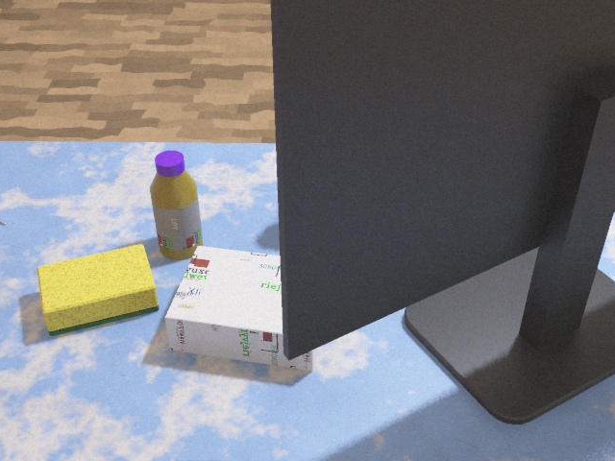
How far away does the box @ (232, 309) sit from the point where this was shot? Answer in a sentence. It's 76.0 centimetres away.
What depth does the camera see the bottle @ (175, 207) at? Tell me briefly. Depth: 83.8 centimetres.
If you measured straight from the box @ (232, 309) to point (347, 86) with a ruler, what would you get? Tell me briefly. Best guess: 32.8 centimetres.
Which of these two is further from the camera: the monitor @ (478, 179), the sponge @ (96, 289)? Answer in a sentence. The sponge sits farther back.
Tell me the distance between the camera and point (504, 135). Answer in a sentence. I'd say 60.2 centimetres.
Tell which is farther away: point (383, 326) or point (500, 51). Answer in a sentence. Point (383, 326) is the farther one.
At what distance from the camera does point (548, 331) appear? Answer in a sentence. I'd estimate 75.8 centimetres.
